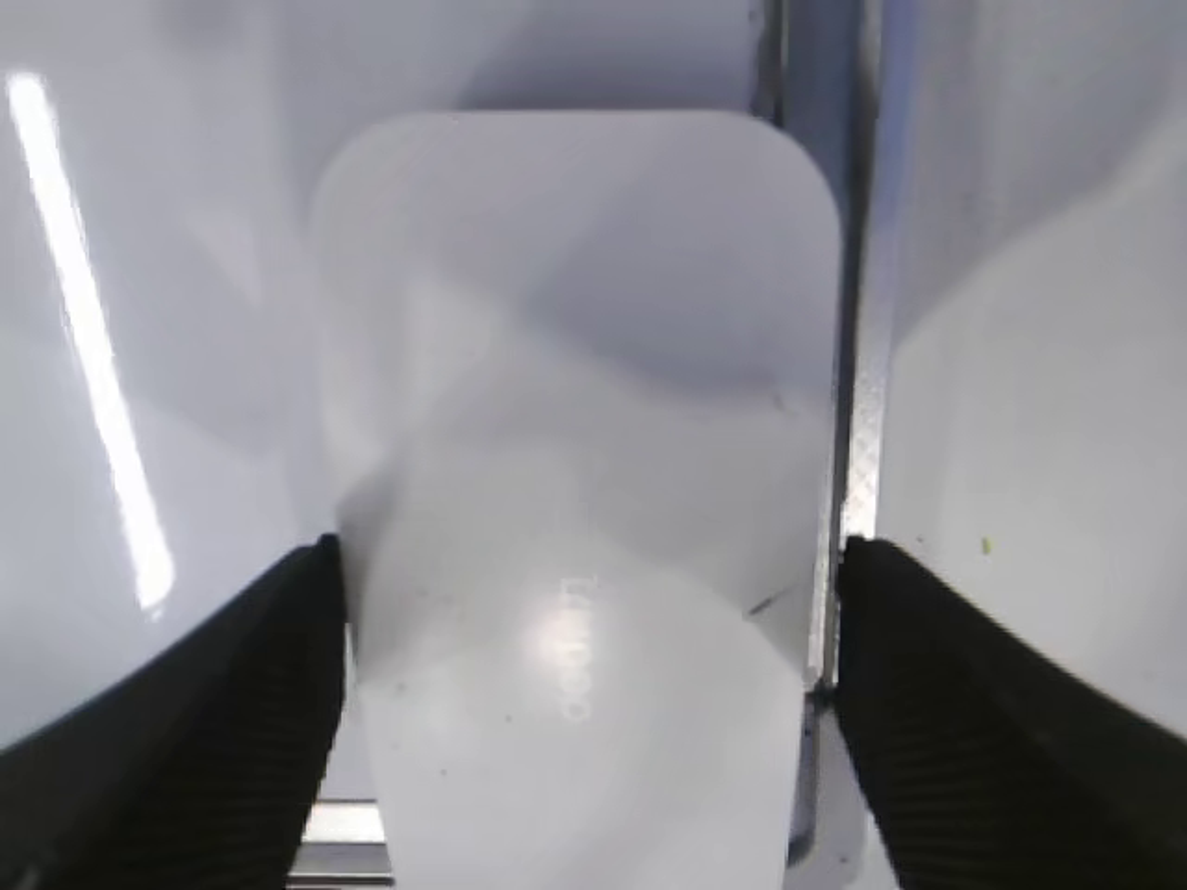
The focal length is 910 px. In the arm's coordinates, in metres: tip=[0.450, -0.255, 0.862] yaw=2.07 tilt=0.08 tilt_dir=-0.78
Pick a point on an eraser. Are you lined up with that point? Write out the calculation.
Eraser: pixel (577, 447)
Spot straight below the gripper: (589, 601)
Offset right in the image ≈ -0.001 m
Offset up in the image ≈ 0.021 m
Image right, in the arm's axes = (cos(yaw), sin(yaw)) = (cos(2.07), sin(2.07)) = (-0.479, 0.878)
Image up, in the arm's axes = (-sin(yaw), cos(yaw)) = (-0.878, -0.479)
Move = offset right × image right + offset up × image up = -0.001 × (-0.479, 0.878) + 0.021 × (-0.878, -0.479) = (-0.018, -0.011) m
Goal = tip + move = (0.450, -0.255) + (-0.018, -0.011) = (0.432, -0.266) m
Distance to move = √((-0.018)² + (-0.011)²) = 0.021 m
Lined up (within 0.02 m)? 0.021 ≥ 0.02, so no
